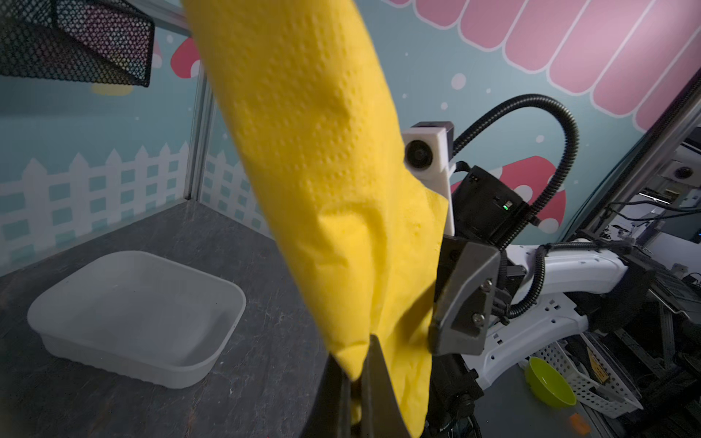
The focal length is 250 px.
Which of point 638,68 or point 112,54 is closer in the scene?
point 112,54

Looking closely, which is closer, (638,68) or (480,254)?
(480,254)

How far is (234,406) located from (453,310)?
1.338 ft

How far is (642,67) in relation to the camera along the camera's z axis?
1.643 ft

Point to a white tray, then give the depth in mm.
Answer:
[132,303], 426 mm

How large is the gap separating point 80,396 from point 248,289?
0.268m

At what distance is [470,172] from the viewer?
0.257m

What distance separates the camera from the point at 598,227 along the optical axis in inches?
22.56

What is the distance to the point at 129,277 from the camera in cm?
44.3

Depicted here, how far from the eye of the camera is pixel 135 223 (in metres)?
0.571

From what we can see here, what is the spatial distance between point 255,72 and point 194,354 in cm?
49.7

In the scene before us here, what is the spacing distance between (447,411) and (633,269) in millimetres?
346

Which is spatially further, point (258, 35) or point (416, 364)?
point (416, 364)

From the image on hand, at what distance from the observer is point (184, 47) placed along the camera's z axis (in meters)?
0.559

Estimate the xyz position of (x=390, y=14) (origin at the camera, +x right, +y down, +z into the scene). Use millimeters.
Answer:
(78, -403, 535)

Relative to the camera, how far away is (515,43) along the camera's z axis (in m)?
0.518

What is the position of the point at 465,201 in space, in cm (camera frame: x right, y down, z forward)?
(11.2, -1.0, 24.8)

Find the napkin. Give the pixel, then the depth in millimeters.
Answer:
[322, 152], 52 millimeters

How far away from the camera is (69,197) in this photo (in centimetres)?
46.8
